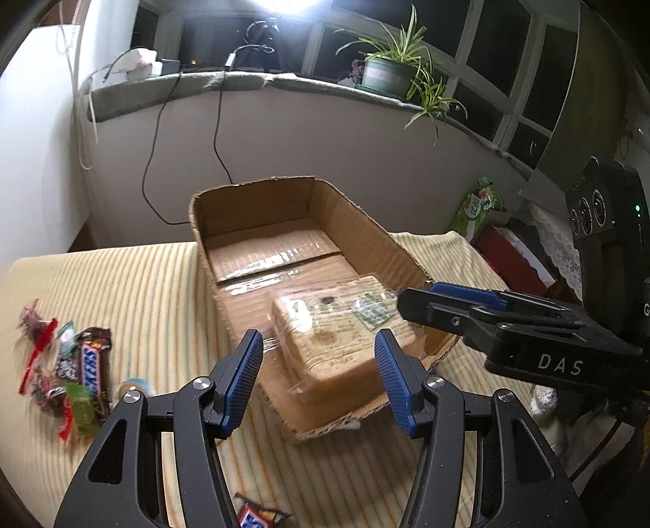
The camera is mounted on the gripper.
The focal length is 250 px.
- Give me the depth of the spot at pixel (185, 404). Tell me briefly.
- Depth: 6.1 cm.
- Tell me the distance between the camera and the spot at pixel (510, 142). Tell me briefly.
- About 138.9 cm.
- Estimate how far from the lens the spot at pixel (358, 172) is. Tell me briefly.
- 61.1 cm or so.
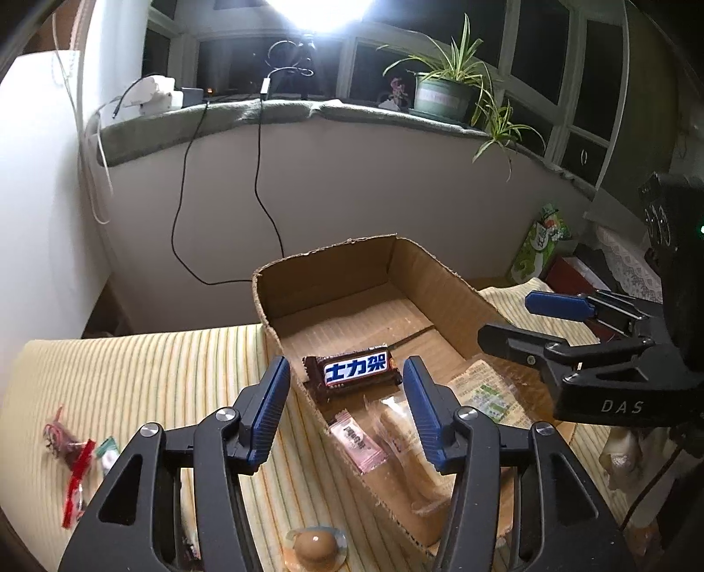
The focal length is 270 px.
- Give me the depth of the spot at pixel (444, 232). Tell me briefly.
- Depth: 64.4 cm.
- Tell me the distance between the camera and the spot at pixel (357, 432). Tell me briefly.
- About 18.0 cm.
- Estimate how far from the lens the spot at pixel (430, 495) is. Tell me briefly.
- 12.7 cm or so.
